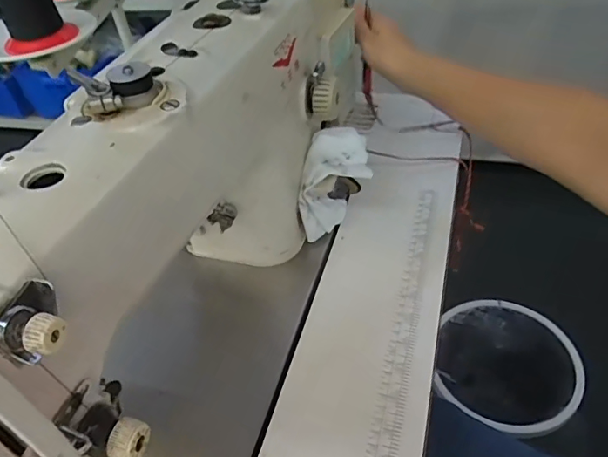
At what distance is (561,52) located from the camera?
1.455m

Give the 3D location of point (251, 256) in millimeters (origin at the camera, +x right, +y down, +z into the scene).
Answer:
(-52, 28, 482)

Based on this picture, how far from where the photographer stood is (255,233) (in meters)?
0.459

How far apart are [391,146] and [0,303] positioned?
520 millimetres

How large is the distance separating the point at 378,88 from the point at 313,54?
273 mm

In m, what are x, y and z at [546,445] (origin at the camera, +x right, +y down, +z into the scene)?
(0.419, 0.374, 0.848)

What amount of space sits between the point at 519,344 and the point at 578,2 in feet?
2.742

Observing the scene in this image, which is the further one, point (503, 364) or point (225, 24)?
point (503, 364)

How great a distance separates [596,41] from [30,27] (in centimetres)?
145.1

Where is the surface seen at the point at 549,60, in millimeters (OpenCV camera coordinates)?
(743, -508, 1489)

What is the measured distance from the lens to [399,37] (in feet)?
1.625

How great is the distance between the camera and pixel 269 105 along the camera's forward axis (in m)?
0.376

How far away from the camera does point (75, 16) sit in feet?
1.544

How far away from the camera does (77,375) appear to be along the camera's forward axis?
0.780ft

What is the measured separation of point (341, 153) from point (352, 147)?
1.3cm

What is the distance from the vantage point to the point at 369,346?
420 millimetres

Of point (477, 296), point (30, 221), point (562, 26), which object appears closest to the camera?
point (30, 221)

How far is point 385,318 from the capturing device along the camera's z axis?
1.424ft

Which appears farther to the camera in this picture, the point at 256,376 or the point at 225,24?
the point at 256,376

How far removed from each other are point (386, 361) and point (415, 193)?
21.6 cm

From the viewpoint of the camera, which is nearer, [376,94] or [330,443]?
[330,443]

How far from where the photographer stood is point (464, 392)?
3.755ft

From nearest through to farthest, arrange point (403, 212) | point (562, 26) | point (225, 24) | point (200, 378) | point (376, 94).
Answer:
point (225, 24)
point (200, 378)
point (403, 212)
point (376, 94)
point (562, 26)
